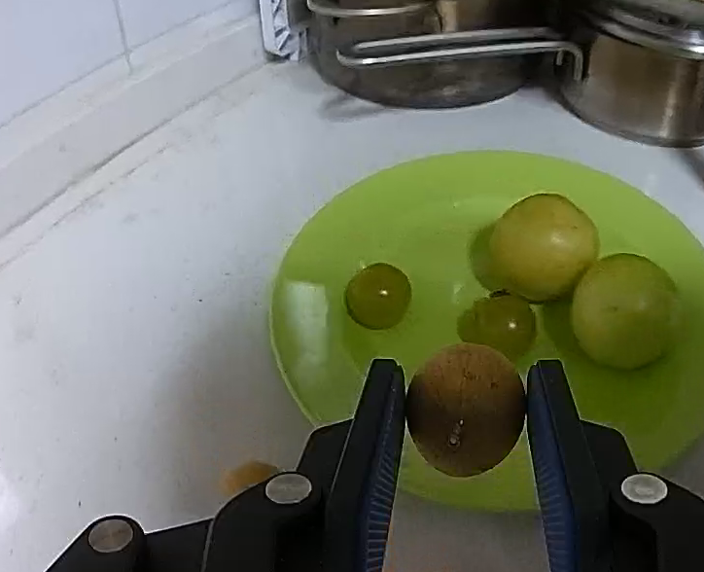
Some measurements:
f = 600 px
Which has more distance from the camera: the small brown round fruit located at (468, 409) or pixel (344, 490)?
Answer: The small brown round fruit located at (468, 409) is the more distant one.
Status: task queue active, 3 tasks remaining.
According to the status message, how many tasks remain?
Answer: There are 3 tasks remaining.
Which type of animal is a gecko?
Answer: A gecko is a reptile, specifically a kind of lizard.
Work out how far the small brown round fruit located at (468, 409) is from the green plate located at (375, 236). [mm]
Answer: Straight line: 211 millimeters.
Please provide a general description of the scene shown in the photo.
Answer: A green plate holding several round, yellow-green fruits rests on a white countertop. In the foreground, a black gripper holds a round brown object, and metal pots stand in the background beside a white tiled wall.
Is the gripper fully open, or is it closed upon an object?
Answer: Closed upon an object
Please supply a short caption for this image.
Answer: Gripper holding a brown object over a plate
